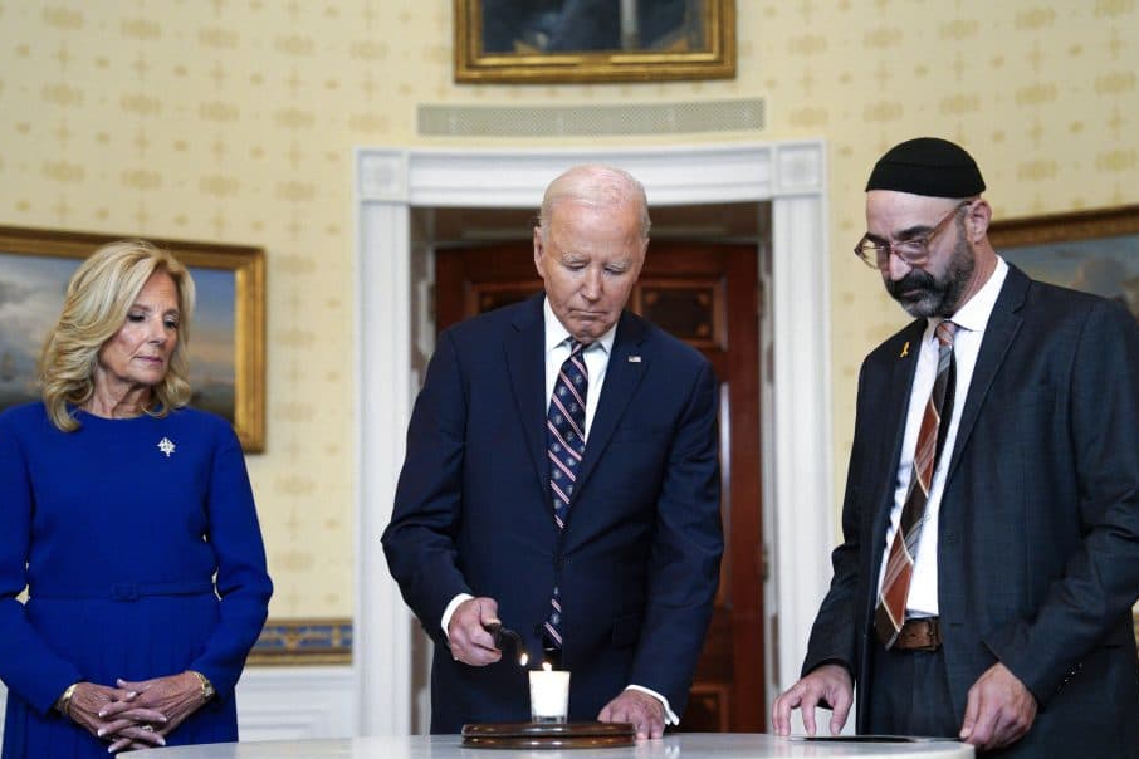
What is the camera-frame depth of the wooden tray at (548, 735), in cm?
273.4
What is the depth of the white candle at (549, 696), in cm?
286.7
